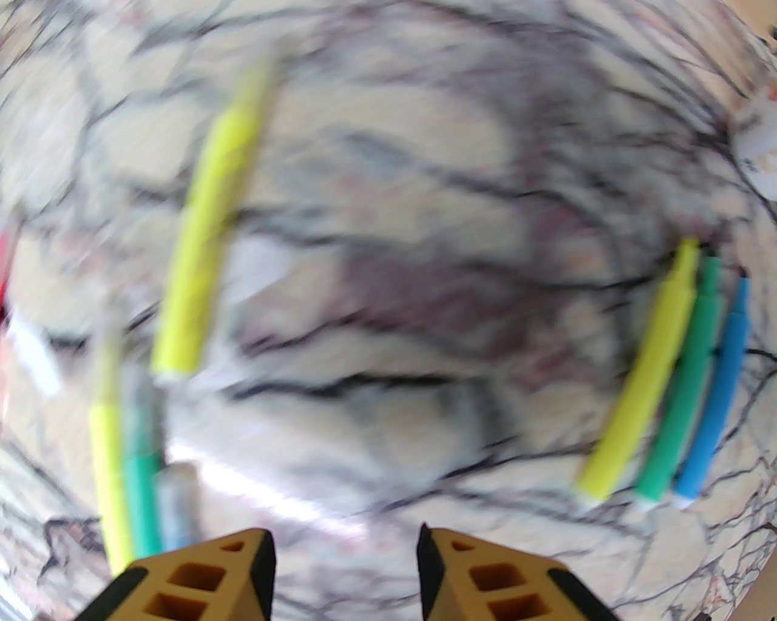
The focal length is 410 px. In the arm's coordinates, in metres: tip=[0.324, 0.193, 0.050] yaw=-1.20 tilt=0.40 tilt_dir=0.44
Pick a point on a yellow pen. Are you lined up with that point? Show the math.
Yellow pen: pixel (648, 378)
Going straight down, the gripper lands at: (361, 441)
Gap right in the image ~ 0.113 m
Gap up in the image ~ 0.020 m
Image right, in the arm's axes = (cos(yaw), sin(yaw)) = (cos(-1.20), sin(-1.20)) = (0.362, -0.932)
Image up, in the arm's axes = (-sin(yaw), cos(yaw)) = (0.932, 0.362)
Move = gap right * image right + gap up * image up = 0.113 * (0.362, -0.932) + 0.020 * (0.932, 0.362) = (0.060, -0.098) m
Target = tip + move = (0.324, 0.193) + (0.060, -0.098) = (0.384, 0.095) m
Length of the move = sqrt(0.060**2 + (-0.098)**2) = 0.115 m
Lined up (within 0.02 m)? 0.115 >= 0.02, so no
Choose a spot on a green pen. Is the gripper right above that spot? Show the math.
Green pen: pixel (141, 398)
Going straight down, the gripper lands at: (361, 441)
Gap right in the image ~ -0.084 m
Gap up in the image ~ 0.013 m
Image right, in the arm's axes = (cos(yaw), sin(yaw)) = (cos(-1.20), sin(-1.20)) = (0.362, -0.932)
Image up, in the arm's axes = (-sin(yaw), cos(yaw)) = (0.932, 0.362)
Move = gap right * image right + gap up * image up = -0.084 * (0.362, -0.932) + 0.013 * (0.932, 0.362) = (-0.018, 0.083) m
Target = tip + move = (0.324, 0.193) + (-0.018, 0.083) = (0.306, 0.276) m
Length of the move = sqrt((-0.018)**2 + 0.083**2) = 0.085 m
Lined up (within 0.02 m)? 0.085 >= 0.02, so no
